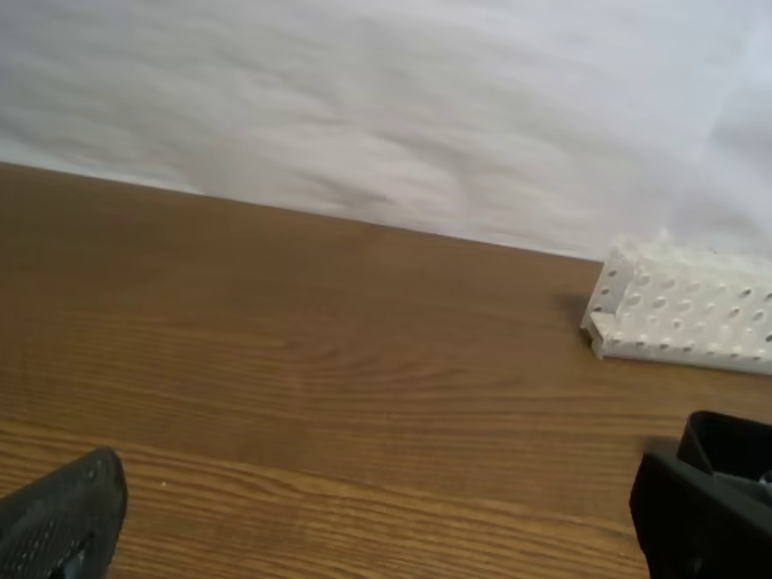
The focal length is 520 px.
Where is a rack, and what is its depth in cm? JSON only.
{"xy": [708, 306], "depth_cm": 44.2}
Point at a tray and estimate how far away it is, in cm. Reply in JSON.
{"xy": [748, 459], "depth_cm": 34.1}
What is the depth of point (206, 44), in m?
0.55
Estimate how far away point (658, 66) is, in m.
0.53
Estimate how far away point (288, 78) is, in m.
0.56
